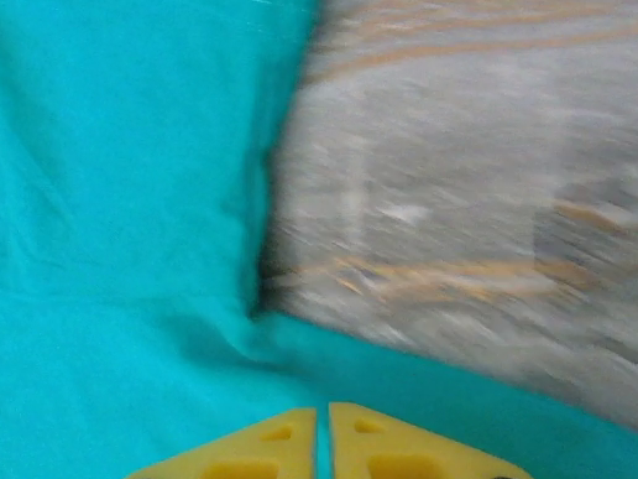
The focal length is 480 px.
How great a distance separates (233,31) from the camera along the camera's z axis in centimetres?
12.1

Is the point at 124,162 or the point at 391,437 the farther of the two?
the point at 124,162

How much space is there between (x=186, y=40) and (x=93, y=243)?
0.07m

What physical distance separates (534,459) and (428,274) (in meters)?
0.04

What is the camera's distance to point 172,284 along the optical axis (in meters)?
0.13

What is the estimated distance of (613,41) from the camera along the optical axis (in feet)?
0.27

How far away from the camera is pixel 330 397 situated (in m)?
0.10

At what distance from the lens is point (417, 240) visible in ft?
0.32

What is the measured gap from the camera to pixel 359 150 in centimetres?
10.4

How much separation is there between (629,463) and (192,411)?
9.7 centimetres

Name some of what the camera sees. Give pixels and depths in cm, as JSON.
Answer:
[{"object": "teal cloth", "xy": [83, 196], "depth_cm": 15.0}]

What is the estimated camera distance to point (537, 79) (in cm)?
8.7

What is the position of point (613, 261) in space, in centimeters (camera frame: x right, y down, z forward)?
(5.0, 0.4, 8.1)

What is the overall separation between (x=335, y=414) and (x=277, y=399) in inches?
1.15

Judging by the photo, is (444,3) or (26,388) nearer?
(444,3)

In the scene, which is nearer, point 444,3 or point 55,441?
point 444,3

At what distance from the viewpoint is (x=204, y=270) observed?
0.12m

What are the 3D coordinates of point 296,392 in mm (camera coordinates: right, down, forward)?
(-5, 35, 109)
